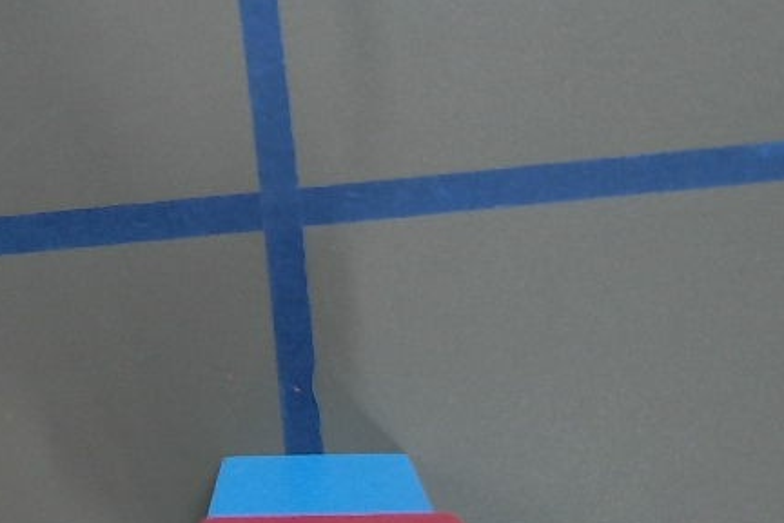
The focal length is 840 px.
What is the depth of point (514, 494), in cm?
22.1
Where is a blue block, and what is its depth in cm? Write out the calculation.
Position in the image: (380, 487)
Endpoints: (216, 486), (419, 483)
Apparent size = √((419 − 216)² + (486 − 483)²) = 203 px
True size ≈ 4.8 cm
Depth = focal length × true size ÷ apparent size = 840 × 4.8 ÷ 203 = 19.9 cm
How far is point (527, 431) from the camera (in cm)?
22.0
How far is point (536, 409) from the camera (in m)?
0.22
